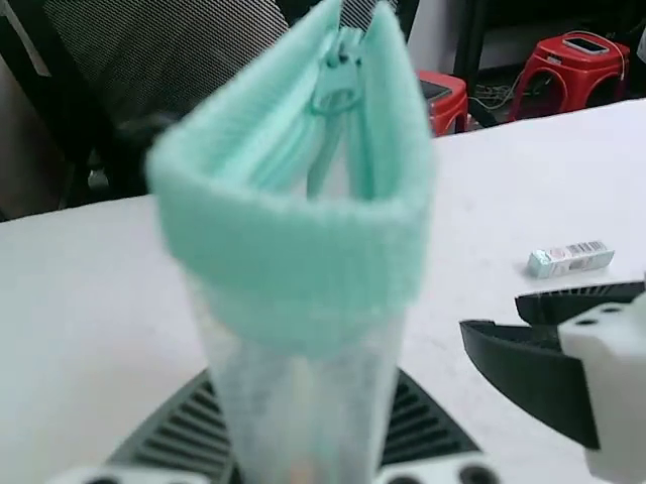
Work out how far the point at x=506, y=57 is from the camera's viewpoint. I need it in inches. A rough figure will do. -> 66 inches
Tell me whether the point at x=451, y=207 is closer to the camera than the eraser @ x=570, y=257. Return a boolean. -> false
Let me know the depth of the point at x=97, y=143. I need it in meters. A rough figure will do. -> 0.62 meters
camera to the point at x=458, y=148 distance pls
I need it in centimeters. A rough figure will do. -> 49 centimeters
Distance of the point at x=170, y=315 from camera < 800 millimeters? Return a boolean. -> true
